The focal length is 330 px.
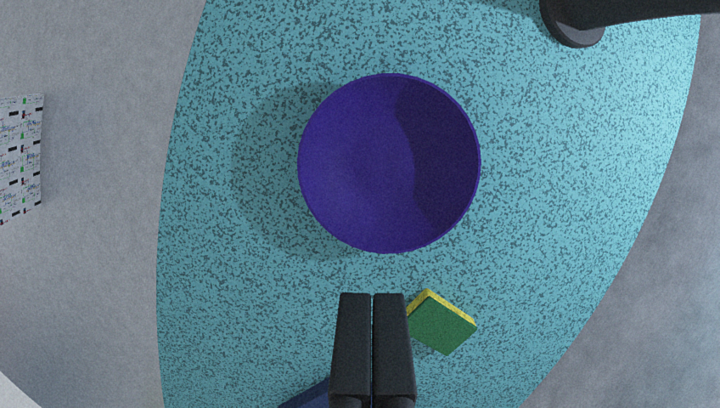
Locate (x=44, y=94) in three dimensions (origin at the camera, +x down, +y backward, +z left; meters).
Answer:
(-0.612, -1.150, 1.769)

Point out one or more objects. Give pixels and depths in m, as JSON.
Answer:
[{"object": "sponge", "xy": [438, 323], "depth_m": 0.385}, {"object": "bowl", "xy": [389, 163], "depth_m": 0.344}]

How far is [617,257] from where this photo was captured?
38.3cm

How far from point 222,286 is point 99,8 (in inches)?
64.51

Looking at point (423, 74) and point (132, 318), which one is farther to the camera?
point (132, 318)

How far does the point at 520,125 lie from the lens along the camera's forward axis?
0.33m

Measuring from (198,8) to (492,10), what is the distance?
1270 mm

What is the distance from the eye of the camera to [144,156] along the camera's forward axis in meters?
1.27

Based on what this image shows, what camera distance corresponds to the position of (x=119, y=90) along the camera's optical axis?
116.7 centimetres

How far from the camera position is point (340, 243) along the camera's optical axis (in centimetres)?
37.9

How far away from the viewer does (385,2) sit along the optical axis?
0.964 ft

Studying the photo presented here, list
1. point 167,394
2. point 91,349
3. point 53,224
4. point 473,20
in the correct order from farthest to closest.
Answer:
point 91,349 → point 53,224 → point 167,394 → point 473,20

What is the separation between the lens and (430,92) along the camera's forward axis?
28.9 cm

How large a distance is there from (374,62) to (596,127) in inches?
11.19

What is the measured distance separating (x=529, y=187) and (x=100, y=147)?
5.767ft

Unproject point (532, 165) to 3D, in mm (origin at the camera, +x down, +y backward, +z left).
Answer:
(-45, -344, -202)

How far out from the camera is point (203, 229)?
0.38 meters

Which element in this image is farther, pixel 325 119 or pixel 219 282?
pixel 219 282
